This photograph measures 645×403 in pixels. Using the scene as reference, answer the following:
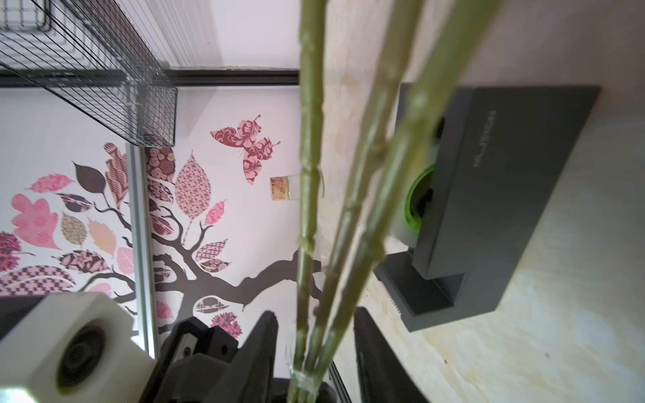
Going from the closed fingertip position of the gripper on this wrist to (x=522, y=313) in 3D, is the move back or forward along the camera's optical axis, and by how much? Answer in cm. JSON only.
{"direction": "forward", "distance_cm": 2.5}

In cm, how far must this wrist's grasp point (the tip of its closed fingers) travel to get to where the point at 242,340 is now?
63.3

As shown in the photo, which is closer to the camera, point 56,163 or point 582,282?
point 582,282

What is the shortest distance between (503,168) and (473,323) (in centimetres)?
11.2

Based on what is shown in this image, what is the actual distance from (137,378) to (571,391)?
210 mm

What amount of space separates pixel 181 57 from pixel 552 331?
75.0 cm

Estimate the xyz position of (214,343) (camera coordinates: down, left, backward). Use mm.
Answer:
(99, 71, -160)

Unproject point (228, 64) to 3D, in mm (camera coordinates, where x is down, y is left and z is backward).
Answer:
(-324, 231, -607)

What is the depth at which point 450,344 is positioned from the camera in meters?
0.17

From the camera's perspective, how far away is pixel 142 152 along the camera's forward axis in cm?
58.0

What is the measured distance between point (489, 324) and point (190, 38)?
26.80 inches

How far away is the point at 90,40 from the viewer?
433 mm

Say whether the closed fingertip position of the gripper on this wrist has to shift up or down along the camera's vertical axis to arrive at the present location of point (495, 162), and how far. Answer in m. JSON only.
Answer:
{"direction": "up", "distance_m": 0.062}

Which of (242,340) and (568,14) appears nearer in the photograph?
(568,14)

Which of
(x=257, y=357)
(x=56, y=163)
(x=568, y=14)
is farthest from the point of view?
(x=56, y=163)

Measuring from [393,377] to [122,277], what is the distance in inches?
28.43

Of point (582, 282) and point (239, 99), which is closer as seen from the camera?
point (582, 282)

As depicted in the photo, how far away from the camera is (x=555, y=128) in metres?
0.09

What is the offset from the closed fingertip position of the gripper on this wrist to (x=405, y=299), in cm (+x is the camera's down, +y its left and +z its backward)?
(0.5, -5.1, -3.2)

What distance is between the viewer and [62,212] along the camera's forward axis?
0.55 metres

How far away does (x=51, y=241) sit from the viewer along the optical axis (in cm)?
53.5

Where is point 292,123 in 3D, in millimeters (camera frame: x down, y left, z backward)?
(-198, 66, -679)

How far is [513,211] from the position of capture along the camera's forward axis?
102 millimetres

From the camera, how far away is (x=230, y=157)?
2.091 feet

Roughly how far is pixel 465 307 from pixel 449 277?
0.02m

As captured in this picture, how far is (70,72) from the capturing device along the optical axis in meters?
0.52

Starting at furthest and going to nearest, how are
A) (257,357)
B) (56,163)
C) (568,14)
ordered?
(56,163)
(568,14)
(257,357)
